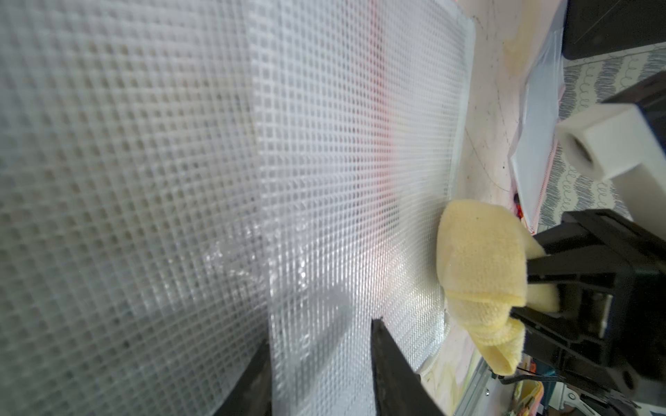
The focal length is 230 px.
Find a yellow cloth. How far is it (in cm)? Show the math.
Location: (486, 246)
Edge pixels: (470, 334), (499, 206)
Span in pixels = √((499 − 470)² + (334 − 206)²) = 131 px
Actual span ≈ 8.0 cm
Depth = focal length × actual span / span in pixels = 230 × 8.0 / 131 = 14.0 cm
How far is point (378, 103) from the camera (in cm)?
10.7
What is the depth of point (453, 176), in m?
0.178
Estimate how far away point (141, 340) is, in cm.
6.4
